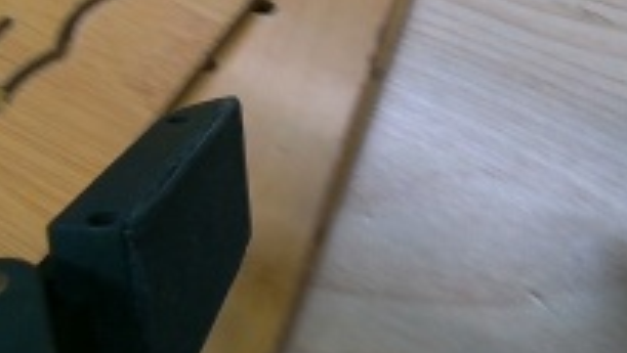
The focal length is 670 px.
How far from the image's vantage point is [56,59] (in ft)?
0.443

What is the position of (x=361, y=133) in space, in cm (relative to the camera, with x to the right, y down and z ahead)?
(0.9, -0.8, 12.8)

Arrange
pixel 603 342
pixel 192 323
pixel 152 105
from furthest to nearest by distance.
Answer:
pixel 152 105, pixel 603 342, pixel 192 323

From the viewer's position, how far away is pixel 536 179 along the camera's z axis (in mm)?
119

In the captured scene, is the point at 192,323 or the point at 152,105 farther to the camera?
the point at 152,105

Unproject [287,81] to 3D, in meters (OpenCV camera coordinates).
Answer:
(-0.004, -0.018, 0.126)

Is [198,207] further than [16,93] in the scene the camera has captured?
No

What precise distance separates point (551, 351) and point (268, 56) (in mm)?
73

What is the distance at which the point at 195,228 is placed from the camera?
81 mm

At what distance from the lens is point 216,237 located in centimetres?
8.8

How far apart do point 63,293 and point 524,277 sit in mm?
74

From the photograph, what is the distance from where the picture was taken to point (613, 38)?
0.413 feet

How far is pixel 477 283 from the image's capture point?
0.377 ft

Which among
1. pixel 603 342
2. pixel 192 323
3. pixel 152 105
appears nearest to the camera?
pixel 192 323

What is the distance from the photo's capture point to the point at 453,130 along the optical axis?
125mm

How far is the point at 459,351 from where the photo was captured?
0.112 m

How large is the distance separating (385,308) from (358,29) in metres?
0.052

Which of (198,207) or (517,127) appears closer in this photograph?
(198,207)

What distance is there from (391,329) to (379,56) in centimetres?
5.1

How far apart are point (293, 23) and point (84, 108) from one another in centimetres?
4.1

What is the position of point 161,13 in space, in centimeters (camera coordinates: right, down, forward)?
(-2.9, -3.2, 13.5)

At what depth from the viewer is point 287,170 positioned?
0.120 meters
